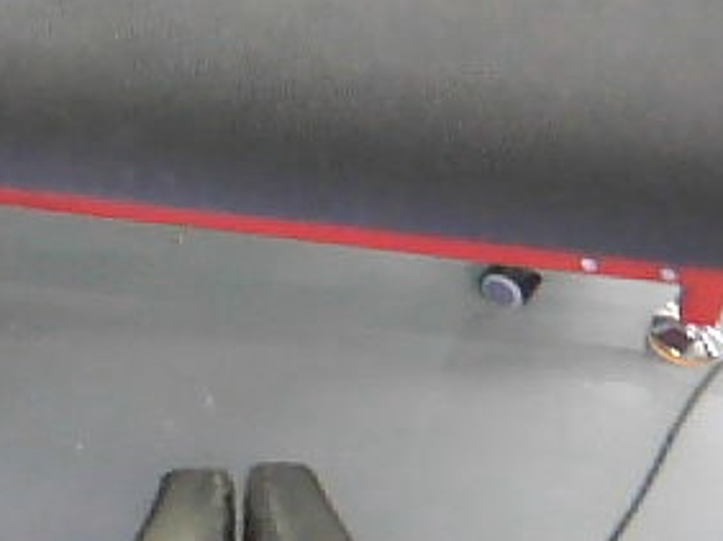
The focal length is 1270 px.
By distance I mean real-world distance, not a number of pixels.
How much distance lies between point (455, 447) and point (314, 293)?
264mm

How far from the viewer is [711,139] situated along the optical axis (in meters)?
0.512

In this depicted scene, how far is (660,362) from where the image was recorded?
1499 millimetres

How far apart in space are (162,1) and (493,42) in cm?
14.0

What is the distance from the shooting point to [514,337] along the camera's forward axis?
150.6 cm

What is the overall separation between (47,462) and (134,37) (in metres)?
0.882

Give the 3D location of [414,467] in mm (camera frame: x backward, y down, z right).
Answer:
(-1363, 210, 54)

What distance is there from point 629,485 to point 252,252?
1.692 feet

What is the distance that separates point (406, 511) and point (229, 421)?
0.213 metres

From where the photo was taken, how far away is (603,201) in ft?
1.700

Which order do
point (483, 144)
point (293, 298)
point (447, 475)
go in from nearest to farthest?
point (483, 144), point (447, 475), point (293, 298)

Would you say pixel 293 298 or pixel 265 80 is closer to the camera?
pixel 265 80

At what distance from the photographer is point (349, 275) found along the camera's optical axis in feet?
5.085

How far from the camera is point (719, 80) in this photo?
522 millimetres

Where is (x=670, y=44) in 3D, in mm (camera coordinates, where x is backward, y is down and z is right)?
(-534, -93, 125)

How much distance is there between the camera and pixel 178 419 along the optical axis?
4.507ft

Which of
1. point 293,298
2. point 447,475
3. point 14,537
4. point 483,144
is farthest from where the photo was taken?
point 293,298

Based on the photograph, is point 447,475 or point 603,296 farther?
point 603,296

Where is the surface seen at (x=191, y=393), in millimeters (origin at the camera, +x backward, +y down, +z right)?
(-1401, 138, -190)

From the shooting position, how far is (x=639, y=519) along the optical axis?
53.08 inches

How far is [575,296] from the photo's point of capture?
5.122 feet

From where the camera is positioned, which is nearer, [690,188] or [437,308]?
[690,188]

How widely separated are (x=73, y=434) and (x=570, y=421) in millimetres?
543
